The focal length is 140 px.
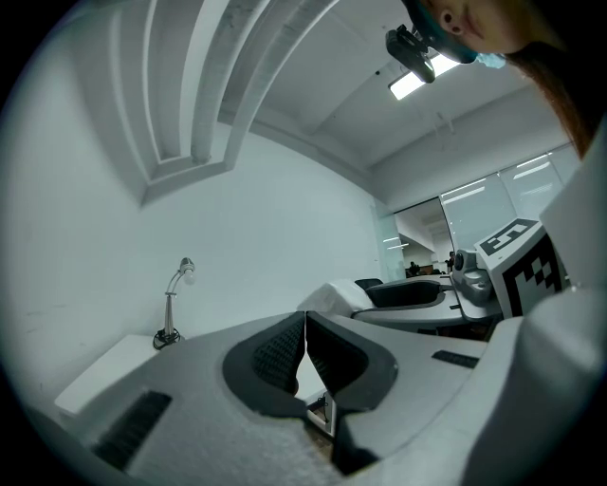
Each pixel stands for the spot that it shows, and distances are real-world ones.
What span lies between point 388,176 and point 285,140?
211.2 cm

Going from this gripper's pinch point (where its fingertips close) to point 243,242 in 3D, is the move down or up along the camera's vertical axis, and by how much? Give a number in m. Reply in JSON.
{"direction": "up", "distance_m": 0.052}

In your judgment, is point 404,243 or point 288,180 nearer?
point 288,180

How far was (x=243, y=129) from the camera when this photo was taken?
64.9 cm

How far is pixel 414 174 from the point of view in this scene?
81.74 inches

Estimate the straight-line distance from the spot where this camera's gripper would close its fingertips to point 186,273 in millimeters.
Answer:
548

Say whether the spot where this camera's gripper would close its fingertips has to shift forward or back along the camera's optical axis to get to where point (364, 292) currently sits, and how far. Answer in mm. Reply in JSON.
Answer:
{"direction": "forward", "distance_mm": 56}

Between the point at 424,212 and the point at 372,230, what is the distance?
2840 millimetres

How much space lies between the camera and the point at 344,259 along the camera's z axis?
1.400 m

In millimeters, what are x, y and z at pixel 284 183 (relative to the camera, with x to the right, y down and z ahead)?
(-173, -507, 1179)

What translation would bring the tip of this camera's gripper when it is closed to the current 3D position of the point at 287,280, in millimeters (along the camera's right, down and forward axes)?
(-124, 218, 884)

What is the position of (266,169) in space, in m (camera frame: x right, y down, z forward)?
(-0.320, -0.613, 1.106)

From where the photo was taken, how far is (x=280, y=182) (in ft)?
3.795

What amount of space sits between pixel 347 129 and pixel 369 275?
231.6 centimetres

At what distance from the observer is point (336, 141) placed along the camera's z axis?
7.217 ft

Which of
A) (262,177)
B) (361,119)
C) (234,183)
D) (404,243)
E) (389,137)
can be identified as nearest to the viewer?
(234,183)

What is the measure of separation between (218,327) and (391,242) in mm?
2489

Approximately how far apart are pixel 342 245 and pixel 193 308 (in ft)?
4.346

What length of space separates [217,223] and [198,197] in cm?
21.2

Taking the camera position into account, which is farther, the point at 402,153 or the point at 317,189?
the point at 402,153

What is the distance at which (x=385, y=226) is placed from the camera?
7.144 ft

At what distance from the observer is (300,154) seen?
1400mm

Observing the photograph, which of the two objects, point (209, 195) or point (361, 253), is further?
point (361, 253)

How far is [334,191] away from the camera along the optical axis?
5.165 feet

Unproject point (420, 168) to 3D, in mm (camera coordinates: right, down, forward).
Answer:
(2092, -1330, 1987)

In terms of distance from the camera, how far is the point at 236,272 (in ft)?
2.656

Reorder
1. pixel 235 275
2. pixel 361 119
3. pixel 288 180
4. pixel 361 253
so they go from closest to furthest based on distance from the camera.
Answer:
pixel 235 275
pixel 288 180
pixel 361 253
pixel 361 119
